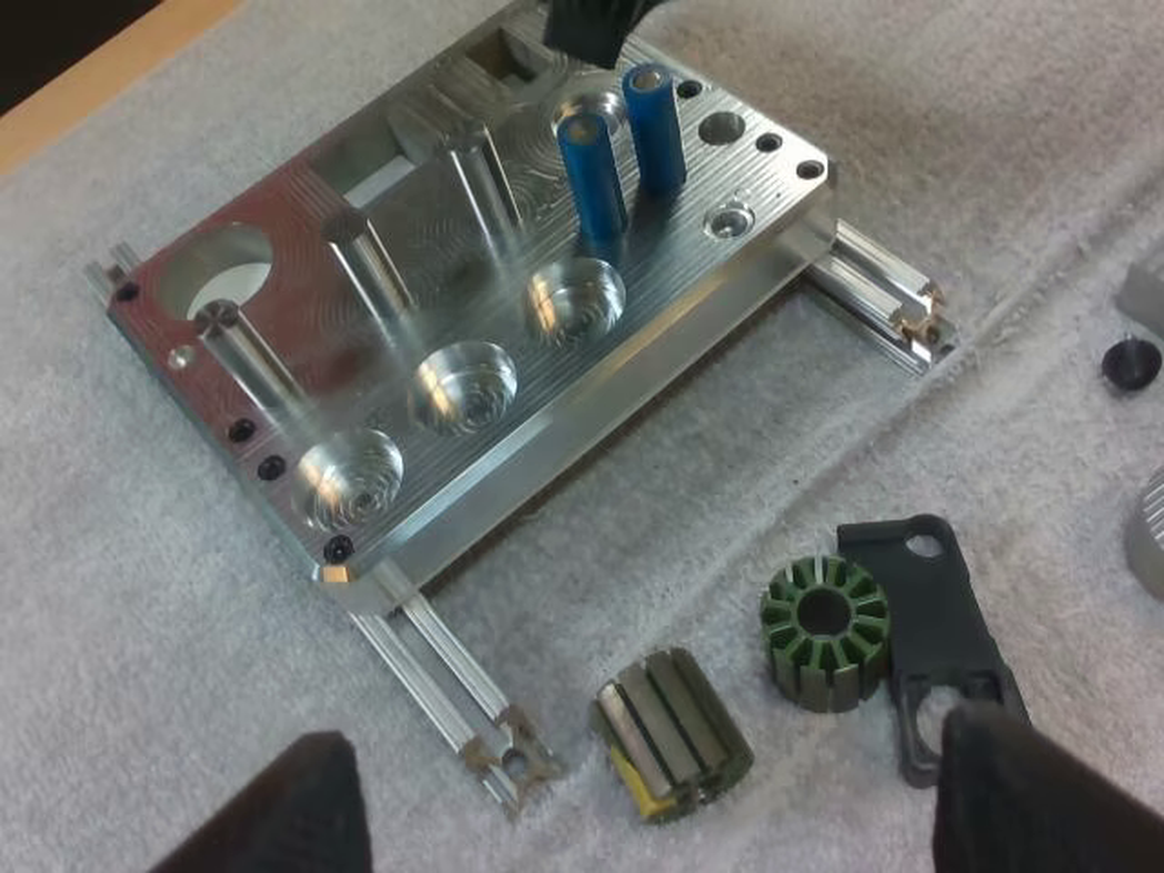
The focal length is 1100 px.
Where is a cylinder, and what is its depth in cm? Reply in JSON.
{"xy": [584, 137], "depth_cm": 37.4}
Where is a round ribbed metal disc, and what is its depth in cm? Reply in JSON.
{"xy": [822, 610], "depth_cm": 34.6}
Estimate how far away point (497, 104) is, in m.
0.455
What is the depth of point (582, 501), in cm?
41.4
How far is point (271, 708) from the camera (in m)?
0.397
